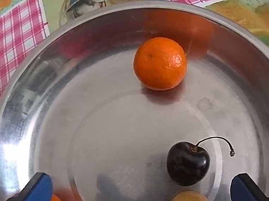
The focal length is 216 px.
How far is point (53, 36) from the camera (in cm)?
15.3
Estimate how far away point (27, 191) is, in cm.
8.4
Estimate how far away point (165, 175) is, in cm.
14.6
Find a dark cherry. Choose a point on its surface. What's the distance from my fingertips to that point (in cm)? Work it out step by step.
Where the fingertips would meet: at (141, 170), depth ≈ 12.9 cm
Dark cherry: at (187, 163), depth ≈ 12.4 cm
Forward = object depth - fingertip depth = 12.4 - 12.9 = -0.5 cm
Right of the fingertips ≈ 2.8 cm
Down from the fingertips ≈ -0.5 cm
Straight-line distance = sqrt(forward^2 + right^2 + down^2) = sqrt((-0.5)^2 + 2.8^2 + (-0.5)^2) = 2.9 cm
